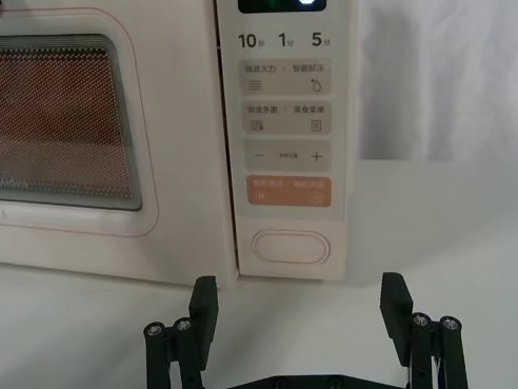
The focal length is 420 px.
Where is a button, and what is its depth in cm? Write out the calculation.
Position in the image: (291, 245)
Edges: (251, 245), (329, 248)
Apparent span = sqrt((329 - 251)^2 + (248 - 245)^2) = 78 px
Real span: about 5.8 cm
Distance = focal length * real span / apparent span = 420 * 5.8 / 78 = 31.2 cm
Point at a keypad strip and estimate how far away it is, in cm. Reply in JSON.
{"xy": [282, 104], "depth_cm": 26.8}
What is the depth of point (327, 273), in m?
0.313
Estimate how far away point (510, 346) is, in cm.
27.1
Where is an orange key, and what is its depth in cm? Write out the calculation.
Position in the image: (289, 190)
Edges: (246, 190), (329, 192)
Apparent span = sqrt((329 - 246)^2 + (192 - 190)^2) = 83 px
Real span: about 5.8 cm
Distance = focal length * real span / apparent span = 420 * 5.8 / 83 = 29.3 cm
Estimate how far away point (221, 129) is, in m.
0.283
